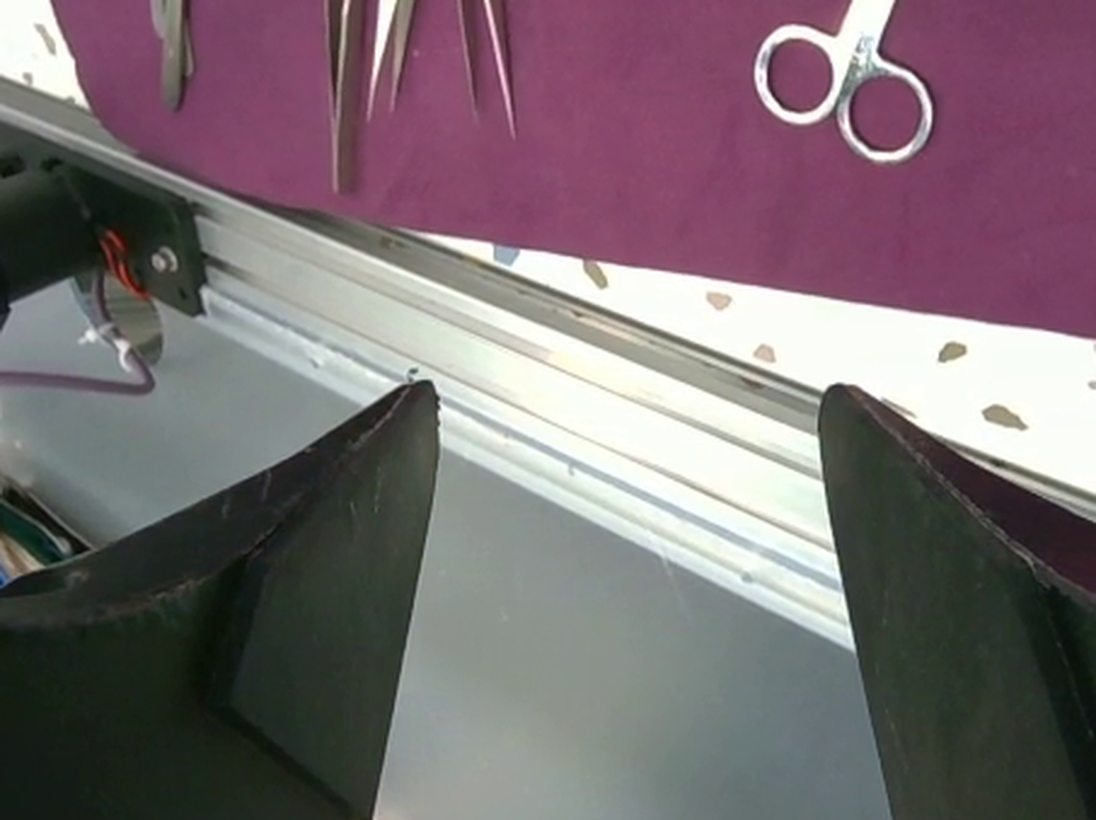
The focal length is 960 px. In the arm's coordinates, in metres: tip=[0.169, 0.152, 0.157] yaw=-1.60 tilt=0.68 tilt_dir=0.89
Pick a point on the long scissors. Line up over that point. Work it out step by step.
Long scissors: pixel (855, 59)
Going straight down, the gripper lands at: (927, 136)
Error right in the image ≈ -0.023 m
Error up in the image ≈ 0.018 m
Image right, in the arm's axes = (cos(yaw), sin(yaw)) = (cos(-1.60), sin(-1.60)) = (-0.029, -1.000)
Image up, in the arm's axes = (-sin(yaw), cos(yaw)) = (1.000, -0.029)
Move = error right × image right + error up × image up = -0.023 × (-0.029, -1.000) + 0.018 × (1.000, -0.029) = (0.019, 0.022) m
New position = tip + move = (0.169, 0.152) + (0.019, 0.022) = (0.188, 0.174) m
Length of the move = √(0.019² + 0.022²) = 0.029 m
Lined up to begin with (within 0.02 m)? 0.029 ≥ 0.02, so no
